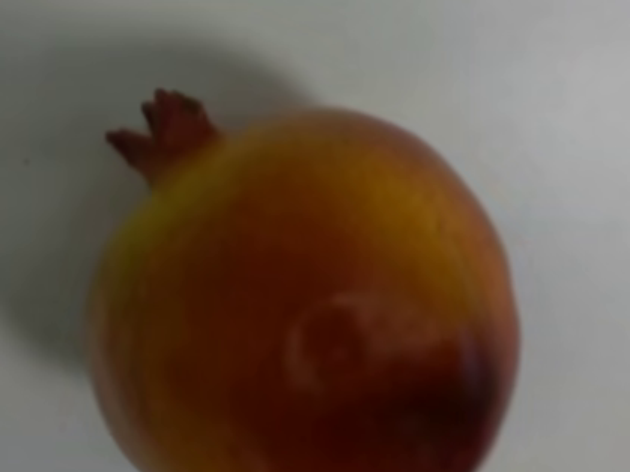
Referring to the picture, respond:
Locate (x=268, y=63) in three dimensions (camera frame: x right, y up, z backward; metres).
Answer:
(-0.009, 0.033, -0.176)

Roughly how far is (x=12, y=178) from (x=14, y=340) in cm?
3.3

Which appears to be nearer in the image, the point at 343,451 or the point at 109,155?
the point at 343,451

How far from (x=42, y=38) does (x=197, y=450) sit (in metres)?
0.083

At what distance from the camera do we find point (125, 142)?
0.164 m

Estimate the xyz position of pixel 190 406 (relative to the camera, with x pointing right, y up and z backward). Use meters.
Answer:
(-0.017, -0.023, -0.124)

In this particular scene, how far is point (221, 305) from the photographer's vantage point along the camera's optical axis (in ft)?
0.403

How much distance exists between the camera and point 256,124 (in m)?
0.179

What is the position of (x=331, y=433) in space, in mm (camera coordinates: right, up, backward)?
(2, -27, -124)

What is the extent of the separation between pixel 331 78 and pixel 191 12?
0.030 metres

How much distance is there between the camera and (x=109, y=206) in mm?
175

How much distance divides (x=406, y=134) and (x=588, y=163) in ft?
0.135

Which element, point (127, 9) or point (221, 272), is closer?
point (221, 272)

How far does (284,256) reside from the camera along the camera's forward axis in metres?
0.123

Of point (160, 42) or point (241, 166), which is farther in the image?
point (160, 42)

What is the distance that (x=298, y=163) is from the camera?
129 mm

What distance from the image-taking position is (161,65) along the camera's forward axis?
0.170 metres

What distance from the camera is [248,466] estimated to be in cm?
12.5

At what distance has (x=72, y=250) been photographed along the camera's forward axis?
0.575 feet

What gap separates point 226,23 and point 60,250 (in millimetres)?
54
